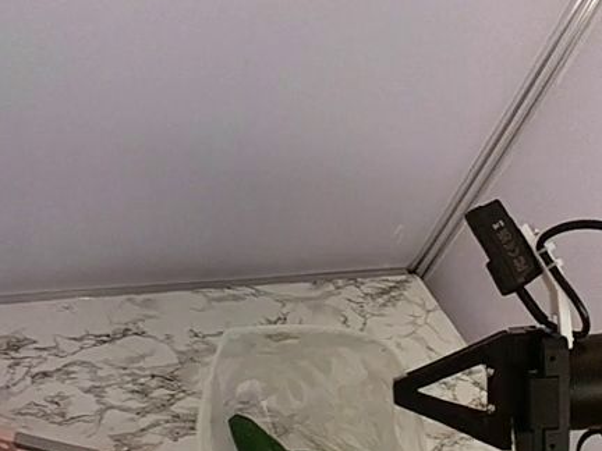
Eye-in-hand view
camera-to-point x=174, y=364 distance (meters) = 0.55
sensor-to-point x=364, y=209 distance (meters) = 0.75
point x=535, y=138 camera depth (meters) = 0.71
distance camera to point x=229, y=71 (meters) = 0.50
